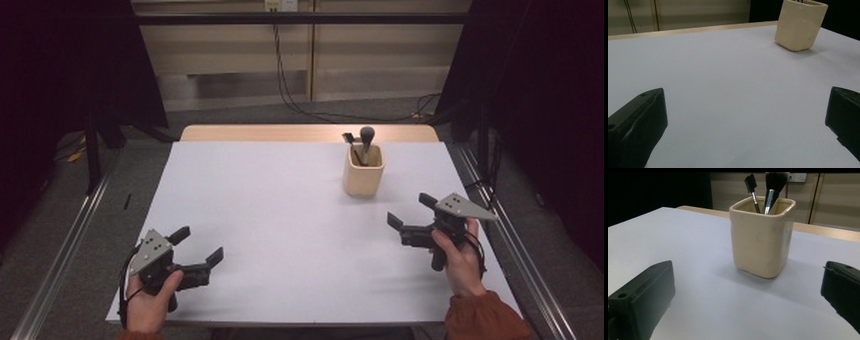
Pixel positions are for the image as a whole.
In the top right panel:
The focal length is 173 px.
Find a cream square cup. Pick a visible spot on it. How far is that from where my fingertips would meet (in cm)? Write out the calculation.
Where the fingertips would meet: pixel (744, 94), depth ≈ 11.4 cm
Cream square cup: pixel (799, 25), depth ≈ 38.3 cm
Forward = object depth - fingertip depth = 38.3 - 11.4 = 26.9 cm
Right of the fingertips ≈ 14.9 cm
Down from the fingertips ≈ -13.7 cm
Distance = √(forward² + right² + down²) = √(26.9² + 14.9² + (-13.7)²) = 33.7 cm
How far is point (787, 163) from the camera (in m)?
0.18
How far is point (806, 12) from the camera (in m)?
0.37
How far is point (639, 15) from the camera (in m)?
1.32
